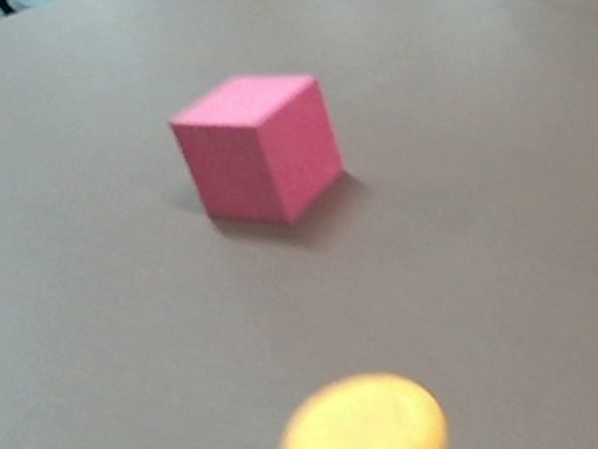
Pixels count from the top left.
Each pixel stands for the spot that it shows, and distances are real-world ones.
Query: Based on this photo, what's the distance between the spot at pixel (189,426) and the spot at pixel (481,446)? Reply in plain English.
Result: The segment joining the spot at pixel (189,426) and the spot at pixel (481,446) has a length of 4.6 in.
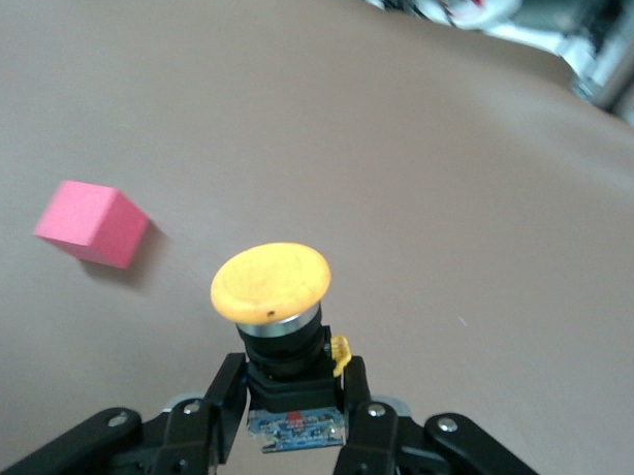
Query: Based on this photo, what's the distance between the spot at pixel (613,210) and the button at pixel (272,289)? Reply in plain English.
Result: The segment joining the spot at pixel (613,210) and the button at pixel (272,289) has a length of 14.4 in.
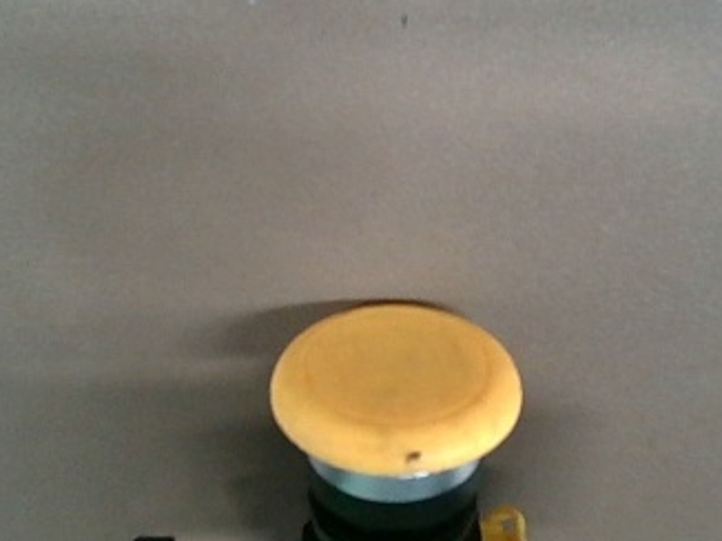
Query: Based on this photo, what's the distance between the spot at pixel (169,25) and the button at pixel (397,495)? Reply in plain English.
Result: The segment joining the spot at pixel (169,25) and the button at pixel (397,495) has a length of 3.1 in.
